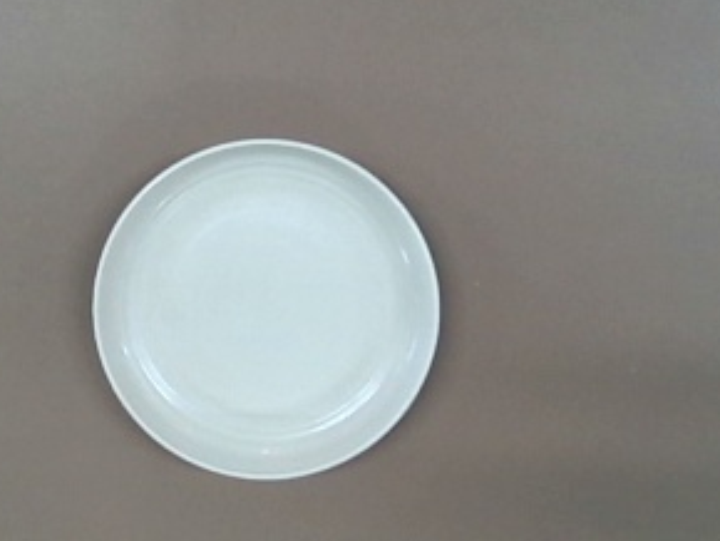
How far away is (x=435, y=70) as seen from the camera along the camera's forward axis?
0.558 m

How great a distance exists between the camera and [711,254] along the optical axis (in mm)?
583

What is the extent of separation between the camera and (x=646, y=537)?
1.990 feet

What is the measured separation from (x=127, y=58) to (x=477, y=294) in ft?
0.811

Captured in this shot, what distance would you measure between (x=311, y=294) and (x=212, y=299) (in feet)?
0.193

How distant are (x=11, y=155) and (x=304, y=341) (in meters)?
0.205

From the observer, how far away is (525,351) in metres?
0.585

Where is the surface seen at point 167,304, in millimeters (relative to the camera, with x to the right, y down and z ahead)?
(-115, 20, 564)

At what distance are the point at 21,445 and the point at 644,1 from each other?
17.85 inches

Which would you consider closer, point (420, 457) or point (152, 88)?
point (152, 88)

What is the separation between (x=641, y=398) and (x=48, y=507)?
370 millimetres

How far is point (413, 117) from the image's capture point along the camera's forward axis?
0.561 metres

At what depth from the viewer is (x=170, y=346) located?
568 millimetres

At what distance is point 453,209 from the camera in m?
0.570

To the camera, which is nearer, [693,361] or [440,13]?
[440,13]

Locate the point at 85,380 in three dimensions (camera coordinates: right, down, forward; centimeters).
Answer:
(-16.7, 6.7, 57.4)

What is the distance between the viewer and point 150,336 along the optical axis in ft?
1.852

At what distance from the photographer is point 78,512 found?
1.923 ft

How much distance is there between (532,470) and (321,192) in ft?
0.702

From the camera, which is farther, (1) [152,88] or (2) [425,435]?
(2) [425,435]

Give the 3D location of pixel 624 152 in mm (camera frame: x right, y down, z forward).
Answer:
(153, -69, 571)
